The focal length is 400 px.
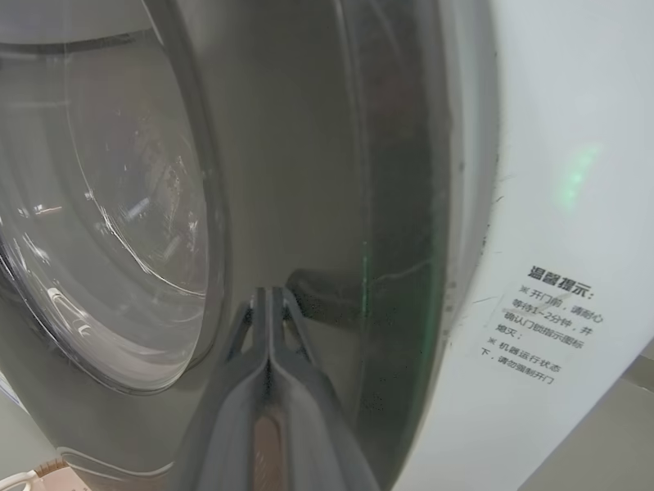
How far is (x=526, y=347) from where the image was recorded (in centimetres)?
17.8

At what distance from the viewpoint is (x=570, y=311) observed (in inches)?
6.47

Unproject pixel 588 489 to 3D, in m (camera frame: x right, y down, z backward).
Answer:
(0.409, 0.386, -0.712)

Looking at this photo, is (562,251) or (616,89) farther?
(562,251)

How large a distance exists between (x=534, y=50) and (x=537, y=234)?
6.4 centimetres

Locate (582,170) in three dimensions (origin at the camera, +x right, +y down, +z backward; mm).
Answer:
(82, -24, -145)

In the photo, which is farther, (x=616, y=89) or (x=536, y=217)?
(x=536, y=217)

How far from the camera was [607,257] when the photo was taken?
6.01 inches

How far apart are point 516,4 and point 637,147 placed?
0.188 ft

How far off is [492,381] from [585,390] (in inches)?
1.33

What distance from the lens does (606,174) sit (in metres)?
0.14

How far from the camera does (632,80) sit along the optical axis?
5.17 inches

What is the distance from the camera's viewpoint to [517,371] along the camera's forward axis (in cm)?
18.3

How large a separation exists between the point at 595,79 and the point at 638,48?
0.01 meters

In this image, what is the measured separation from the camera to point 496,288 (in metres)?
0.18

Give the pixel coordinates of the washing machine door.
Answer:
(304, 143)

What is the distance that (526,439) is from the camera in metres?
0.19

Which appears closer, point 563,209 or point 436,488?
point 563,209
